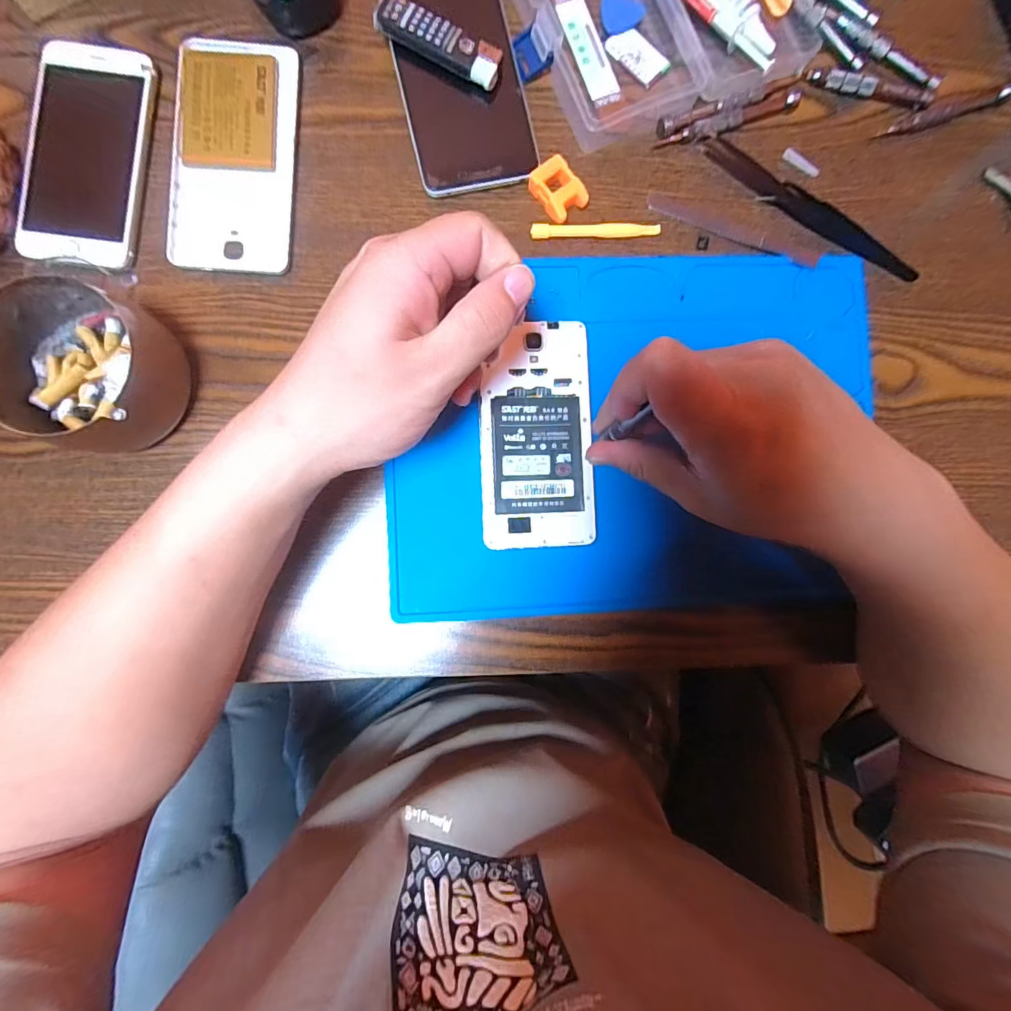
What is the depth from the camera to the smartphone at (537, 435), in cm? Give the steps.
Opposite edges: (532, 322), (539, 548)
Actual size parallel to the image plane ~ 14.2 cm
Size in the image = sqrt((539 - 532)**2 + (548 - 322)**2) = 226 px
Focal length ~ 450 px
Depth = focal length * actual size / size in the image = 450 * 14.2 / 226 = 28.3 cm
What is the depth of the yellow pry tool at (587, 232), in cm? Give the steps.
Opposite edges: (529, 232), (661, 230)
Actual size parallel to the image plane ~ 8.6 cm
Size in the image = sqrt((661 - 529)**2 + (232 - 230)**2) = 132 px
Depth = focal length * actual size / size in the image = 450 * 8.6 / 132 = 29.3 cm
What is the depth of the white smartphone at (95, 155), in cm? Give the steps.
Opposite edges: (103, 45), (73, 264)
Actual size parallel to the image plane ~ 13.2 cm
Size in the image = sqrt((103 - 73)**2 + (264 - 45)**2) = 221 px
Depth = focal length * actual size / size in the image = 450 * 13.2 / 221 = 26.9 cm
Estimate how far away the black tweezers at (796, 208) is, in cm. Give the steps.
Opposite edges: (701, 141), (916, 280)
Actual size parallel to the image plane ~ 17.2 cm
Size in the image = sqrt((916 - 701)**2 + (280 - 141)**2) = 256 px
Depth = focal length * actual size / size in the image = 450 * 17.2 / 256 = 30.2 cm
